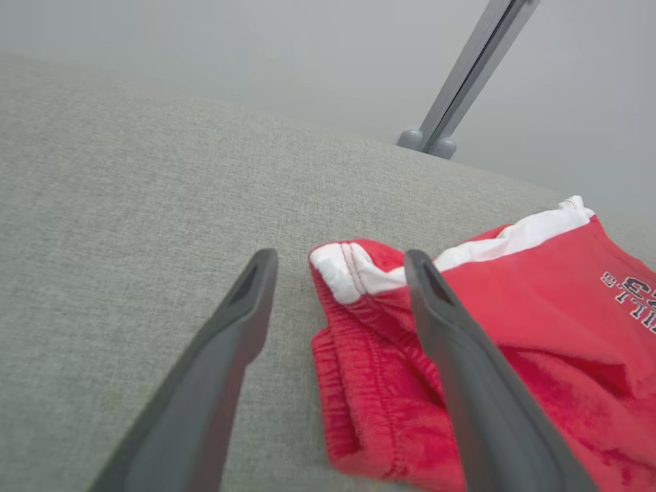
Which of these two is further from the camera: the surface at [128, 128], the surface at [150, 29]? surface at [150, 29]
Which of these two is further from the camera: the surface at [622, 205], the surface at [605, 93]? surface at [622, 205]
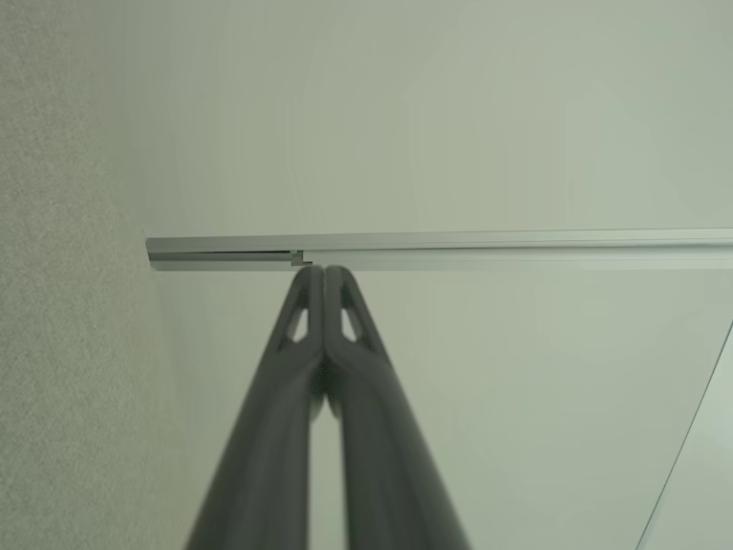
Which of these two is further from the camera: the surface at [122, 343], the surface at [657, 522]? surface at [657, 522]
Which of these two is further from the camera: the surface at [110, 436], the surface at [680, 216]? surface at [680, 216]
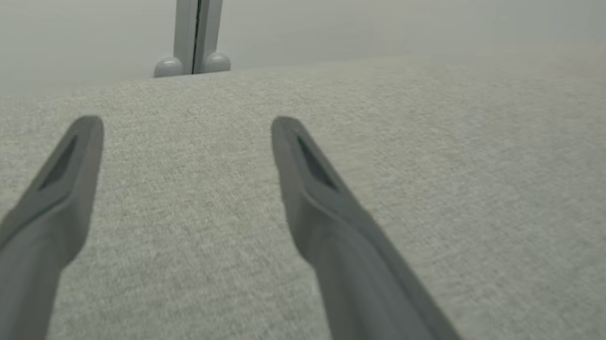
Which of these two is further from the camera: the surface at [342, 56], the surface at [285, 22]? surface at [342, 56]
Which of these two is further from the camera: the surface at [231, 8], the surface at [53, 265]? surface at [231, 8]
